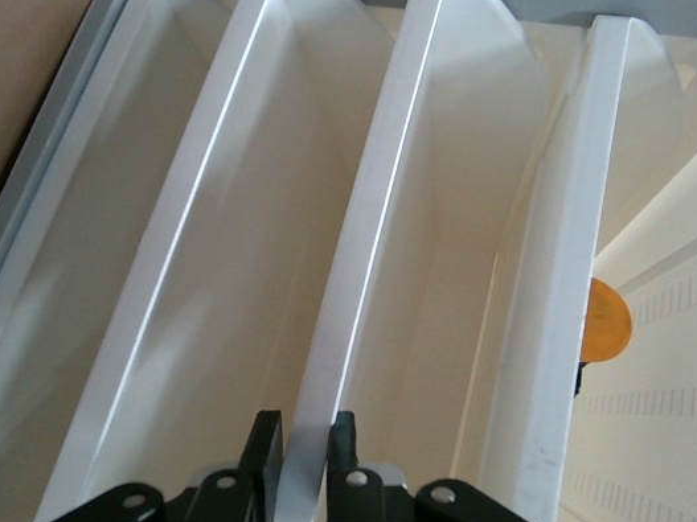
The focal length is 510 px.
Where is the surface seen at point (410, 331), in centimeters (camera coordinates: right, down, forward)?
(5.1, 5.8, 42.8)

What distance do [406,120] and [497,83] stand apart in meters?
0.082

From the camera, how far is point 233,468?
0.126 metres

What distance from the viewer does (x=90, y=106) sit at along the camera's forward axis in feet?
0.694

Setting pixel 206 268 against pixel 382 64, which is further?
pixel 382 64

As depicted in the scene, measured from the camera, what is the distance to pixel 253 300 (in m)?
0.234

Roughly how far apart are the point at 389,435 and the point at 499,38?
315mm

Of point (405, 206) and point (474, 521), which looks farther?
point (405, 206)

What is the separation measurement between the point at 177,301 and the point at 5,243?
0.254 feet

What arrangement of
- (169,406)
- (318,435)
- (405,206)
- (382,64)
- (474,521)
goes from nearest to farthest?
(474,521), (318,435), (169,406), (382,64), (405,206)

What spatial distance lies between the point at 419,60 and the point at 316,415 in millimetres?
124

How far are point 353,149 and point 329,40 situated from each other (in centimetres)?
8.2

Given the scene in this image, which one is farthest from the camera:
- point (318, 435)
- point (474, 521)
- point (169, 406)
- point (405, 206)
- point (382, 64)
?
point (405, 206)

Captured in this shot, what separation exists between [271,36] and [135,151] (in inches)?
3.28

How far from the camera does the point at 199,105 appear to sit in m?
0.186

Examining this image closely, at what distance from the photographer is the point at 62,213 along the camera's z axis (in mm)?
206

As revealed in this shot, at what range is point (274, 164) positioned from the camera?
0.228 metres

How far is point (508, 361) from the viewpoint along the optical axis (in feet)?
0.573

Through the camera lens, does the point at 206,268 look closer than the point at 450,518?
No

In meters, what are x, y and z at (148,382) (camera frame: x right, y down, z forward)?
(-0.069, 0.042, 0.175)

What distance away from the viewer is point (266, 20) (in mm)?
198

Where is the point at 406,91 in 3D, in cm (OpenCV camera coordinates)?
(2.0, -5.9, 17.6)

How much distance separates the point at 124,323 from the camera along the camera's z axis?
165 mm
